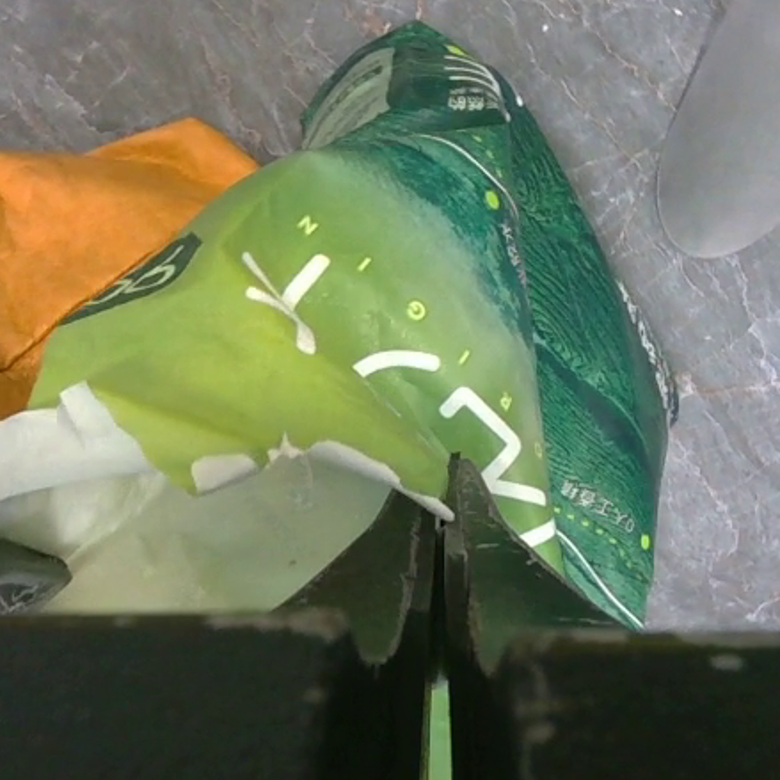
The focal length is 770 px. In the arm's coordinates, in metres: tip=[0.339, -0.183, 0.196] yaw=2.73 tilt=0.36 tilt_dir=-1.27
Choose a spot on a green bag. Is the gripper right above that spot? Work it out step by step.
Green bag: at (398, 301)
Going straight down, the gripper lands at: (559, 157)
Offset right in the image ≈ -0.011 m
Offset up in the image ≈ 0.029 m (as if seen from straight overhead; perspective puts the point's pixel below the landing spot)
Image right, in the arm's axes = (cos(yaw), sin(yaw)) = (cos(2.73), sin(2.73)) = (-0.916, 0.400)
Image up, in the arm's axes = (-sin(yaw), cos(yaw)) = (-0.400, -0.916)
Move = offset right × image right + offset up × image up = -0.011 × (-0.916, 0.400) + 0.029 × (-0.400, -0.916) = (-0.002, -0.031) m
Goal = tip + move = (0.339, -0.183) + (-0.002, -0.031) = (0.337, -0.214) m
Distance to move = √((-0.002)² + (-0.031)²) = 0.031 m
Lined up (within 0.02 m)? 0.031 ≥ 0.02, so no
